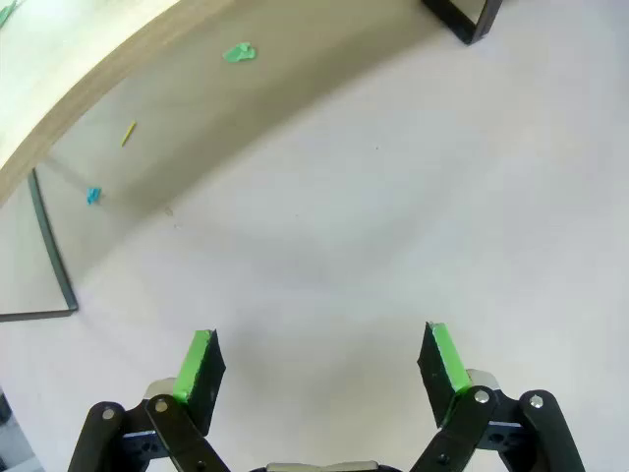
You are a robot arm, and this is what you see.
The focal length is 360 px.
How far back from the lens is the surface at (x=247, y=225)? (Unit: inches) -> 9.7 in
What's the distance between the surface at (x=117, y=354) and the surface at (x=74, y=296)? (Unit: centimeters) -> 6.7 cm
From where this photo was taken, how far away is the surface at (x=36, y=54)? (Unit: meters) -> 0.097 m
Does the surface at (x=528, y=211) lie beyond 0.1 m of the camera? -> yes
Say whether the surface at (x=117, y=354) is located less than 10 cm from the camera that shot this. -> no
